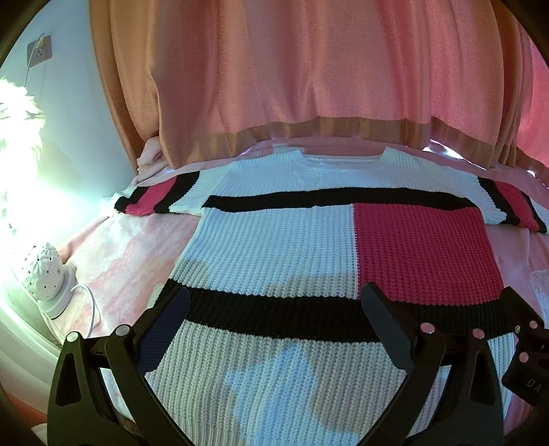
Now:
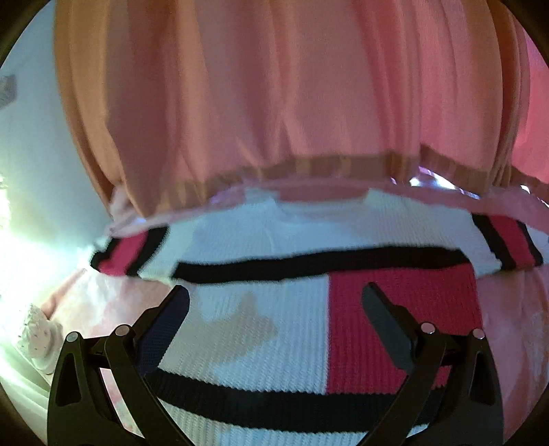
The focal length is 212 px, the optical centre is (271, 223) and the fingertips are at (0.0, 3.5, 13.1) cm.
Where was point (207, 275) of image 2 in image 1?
[238, 205]
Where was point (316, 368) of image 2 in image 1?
[347, 274]
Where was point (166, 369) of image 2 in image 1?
[192, 285]
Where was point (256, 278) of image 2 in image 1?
[286, 206]
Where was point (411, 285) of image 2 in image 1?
[425, 219]
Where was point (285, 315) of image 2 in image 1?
[315, 232]
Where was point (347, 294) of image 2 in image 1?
[371, 218]
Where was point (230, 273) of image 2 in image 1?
[260, 203]
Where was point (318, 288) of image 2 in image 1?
[345, 212]
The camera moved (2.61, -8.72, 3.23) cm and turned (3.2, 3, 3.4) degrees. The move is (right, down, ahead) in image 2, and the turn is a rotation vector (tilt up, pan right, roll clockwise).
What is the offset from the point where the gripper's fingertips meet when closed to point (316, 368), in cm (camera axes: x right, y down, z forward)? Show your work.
In image 1: (347, 274)
Lens distortion: too large to triangulate
Depth ≈ 17.7 cm
Right of the camera ≈ 4.6 cm
Down from the camera ≈ 15.0 cm
Offset = (right, down, depth) − fingertips = (4.6, 15.0, 17.7) − (0.0, 3.5, 13.1) = (4.6, 11.5, 4.6) cm
Between the fingers? no
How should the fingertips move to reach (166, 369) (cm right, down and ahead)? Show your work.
In image 1: (192, 285)
Lens distortion: too large to triangulate
Depth ≈ 18.9 cm
Right of the camera ≈ -12.9 cm
Down from the camera ≈ 18.0 cm
Offset = (right, down, depth) − fingertips = (-12.9, 18.0, 18.9) − (0.0, 3.5, 13.1) = (-12.9, 14.5, 5.8) cm
Between the fingers? no
